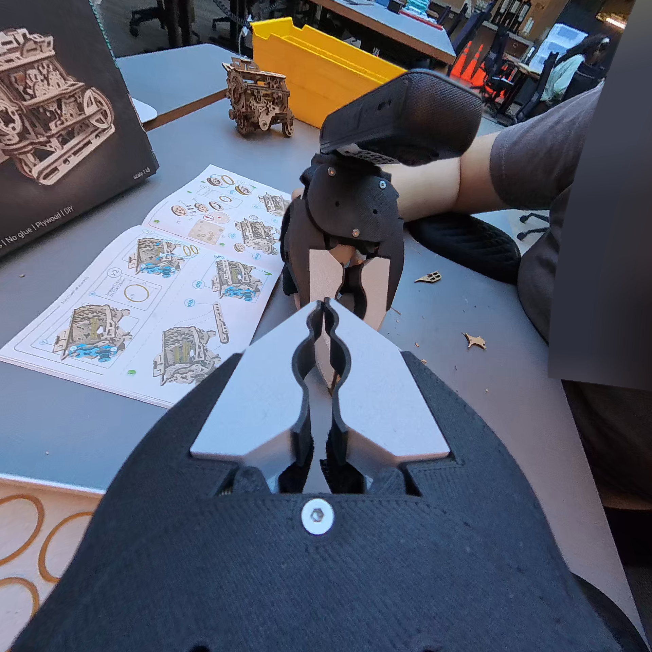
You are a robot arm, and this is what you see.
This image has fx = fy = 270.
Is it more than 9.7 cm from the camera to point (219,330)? yes
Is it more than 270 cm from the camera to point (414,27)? no
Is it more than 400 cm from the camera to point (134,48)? no
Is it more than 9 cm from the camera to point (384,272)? yes
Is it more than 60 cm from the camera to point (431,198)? no
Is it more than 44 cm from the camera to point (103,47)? no
